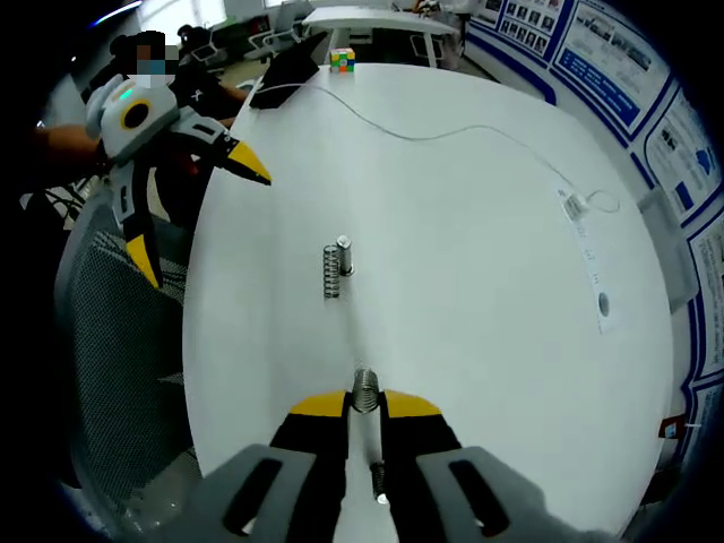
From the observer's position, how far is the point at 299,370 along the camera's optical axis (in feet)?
0.68

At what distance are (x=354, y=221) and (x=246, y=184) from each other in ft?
0.54

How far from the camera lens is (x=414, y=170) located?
29.2cm

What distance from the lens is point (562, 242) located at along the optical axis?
10.61 inches

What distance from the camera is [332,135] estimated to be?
1.029ft

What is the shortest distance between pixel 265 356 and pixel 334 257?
0.397 feet

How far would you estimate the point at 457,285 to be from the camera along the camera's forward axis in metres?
0.24

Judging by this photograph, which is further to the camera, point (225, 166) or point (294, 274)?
point (294, 274)

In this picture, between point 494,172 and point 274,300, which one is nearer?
point 274,300

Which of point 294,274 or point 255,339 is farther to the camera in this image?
point 294,274

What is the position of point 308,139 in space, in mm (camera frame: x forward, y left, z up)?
(310, 88, 212)

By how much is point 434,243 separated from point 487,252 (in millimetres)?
66

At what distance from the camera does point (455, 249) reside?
254mm

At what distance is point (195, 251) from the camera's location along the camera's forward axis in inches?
9.61

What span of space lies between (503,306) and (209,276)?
0.34 meters

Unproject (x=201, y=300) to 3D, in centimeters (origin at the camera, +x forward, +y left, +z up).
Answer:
(22.4, 18.6, -2.3)

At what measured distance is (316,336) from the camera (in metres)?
0.22

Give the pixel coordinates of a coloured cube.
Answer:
(345, 60)
